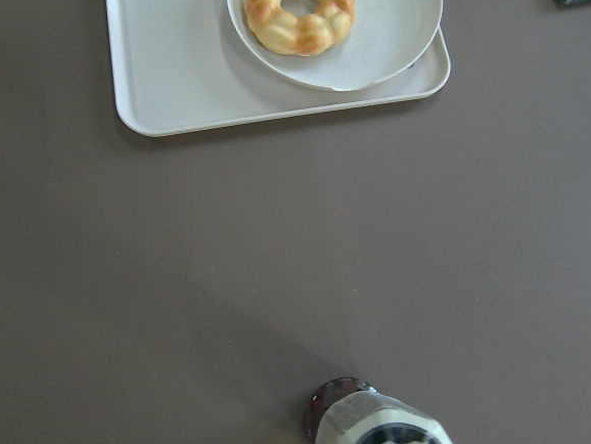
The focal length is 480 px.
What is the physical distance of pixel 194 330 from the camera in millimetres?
393

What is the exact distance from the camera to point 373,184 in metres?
0.418

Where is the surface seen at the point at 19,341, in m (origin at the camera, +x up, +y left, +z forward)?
(-0.099, 0.229, 0.390)

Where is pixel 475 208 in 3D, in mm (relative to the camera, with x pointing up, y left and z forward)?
(12, -156, 416)

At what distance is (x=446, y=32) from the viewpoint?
439 millimetres

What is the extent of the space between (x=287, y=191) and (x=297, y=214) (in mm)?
22

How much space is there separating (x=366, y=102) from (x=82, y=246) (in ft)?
0.909

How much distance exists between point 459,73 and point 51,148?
14.71 inches

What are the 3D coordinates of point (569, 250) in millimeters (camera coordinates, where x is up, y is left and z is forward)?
(-24, -234, 410)

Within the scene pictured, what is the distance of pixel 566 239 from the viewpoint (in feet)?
1.351

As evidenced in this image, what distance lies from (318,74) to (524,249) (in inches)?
9.29

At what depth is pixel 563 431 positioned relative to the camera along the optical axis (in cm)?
38.3

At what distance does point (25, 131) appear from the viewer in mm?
423

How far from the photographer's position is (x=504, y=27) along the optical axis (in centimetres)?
44.5

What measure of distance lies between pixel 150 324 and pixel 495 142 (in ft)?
1.110

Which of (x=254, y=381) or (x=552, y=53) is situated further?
(x=552, y=53)

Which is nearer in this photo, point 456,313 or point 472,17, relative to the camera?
point 456,313

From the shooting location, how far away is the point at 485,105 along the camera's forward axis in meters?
0.433

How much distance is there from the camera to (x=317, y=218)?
1.353 ft

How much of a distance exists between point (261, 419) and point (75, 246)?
0.703ft

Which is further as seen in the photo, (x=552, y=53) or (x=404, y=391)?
(x=552, y=53)
